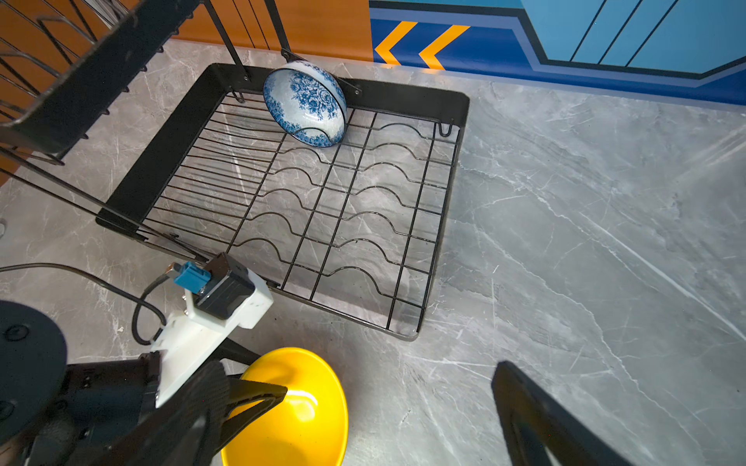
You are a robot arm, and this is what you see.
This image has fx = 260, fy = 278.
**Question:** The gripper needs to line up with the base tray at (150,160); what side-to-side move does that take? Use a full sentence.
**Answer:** I need to move sideways to line up with the base tray at (150,160), and the move is 29.5 cm left.

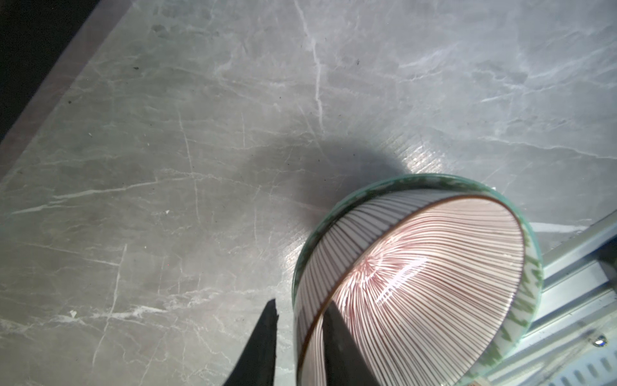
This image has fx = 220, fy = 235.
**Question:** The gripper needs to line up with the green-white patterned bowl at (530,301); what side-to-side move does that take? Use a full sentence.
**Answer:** I need to move sideways to line up with the green-white patterned bowl at (530,301), and the move is 11.9 cm right.

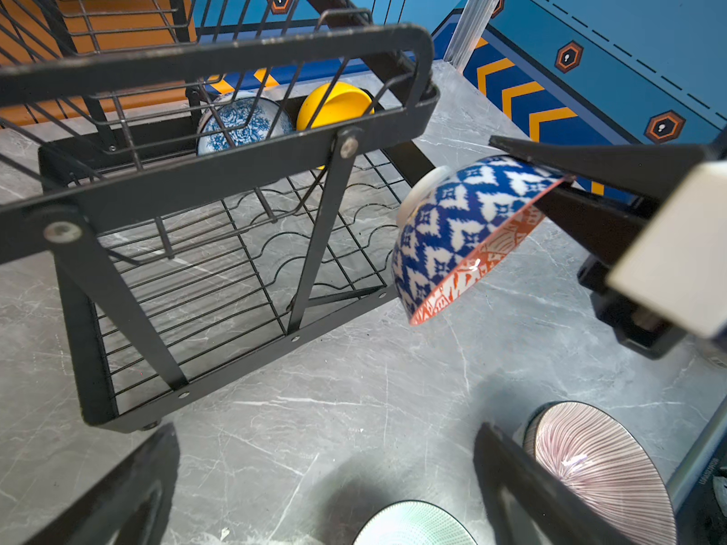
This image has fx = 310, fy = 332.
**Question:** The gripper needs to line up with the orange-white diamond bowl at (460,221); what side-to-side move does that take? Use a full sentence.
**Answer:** I need to move sideways to line up with the orange-white diamond bowl at (460,221), and the move is 6.4 cm right.

